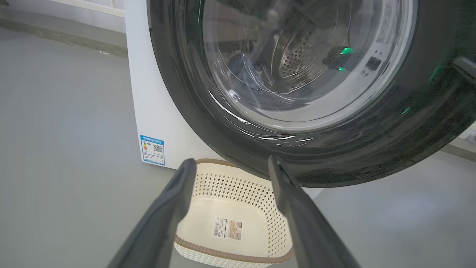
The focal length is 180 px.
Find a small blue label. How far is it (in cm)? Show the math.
Location: (153, 146)
Edges: (142, 150), (164, 149)
Size in the image = √((164 - 142)² + (150 - 149)²) = 22 px
Physical size ≈ 6.5 cm
Distance = focal length · physical size / size in the image = 180 · 6.5 / 22 = 53.2 cm
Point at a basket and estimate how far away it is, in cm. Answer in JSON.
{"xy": [233, 235], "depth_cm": 45.5}
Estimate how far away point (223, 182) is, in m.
0.503
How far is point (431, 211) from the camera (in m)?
0.709
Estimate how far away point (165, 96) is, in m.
0.398
